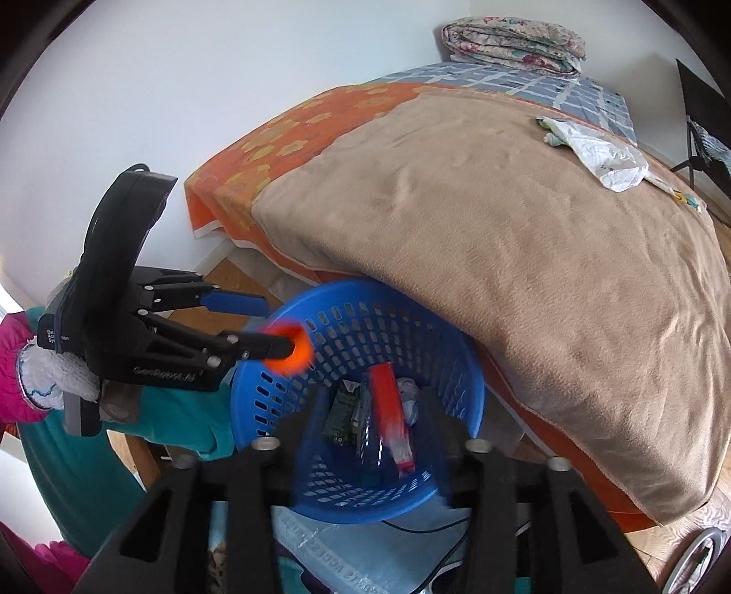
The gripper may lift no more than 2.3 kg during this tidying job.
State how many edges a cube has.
A cube has twelve edges.
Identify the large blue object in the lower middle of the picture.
It is a plastic basket with slots in its sides.
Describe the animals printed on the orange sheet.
It has flowers, not animals.
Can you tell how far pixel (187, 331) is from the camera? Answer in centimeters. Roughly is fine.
14 cm
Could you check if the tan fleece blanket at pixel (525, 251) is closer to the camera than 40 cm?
yes
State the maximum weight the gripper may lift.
2.3 kg
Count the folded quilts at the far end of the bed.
There is one folded quilt.
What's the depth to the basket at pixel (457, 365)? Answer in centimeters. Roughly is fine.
28 cm
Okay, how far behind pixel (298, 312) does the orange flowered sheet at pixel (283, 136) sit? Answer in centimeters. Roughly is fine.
21 cm
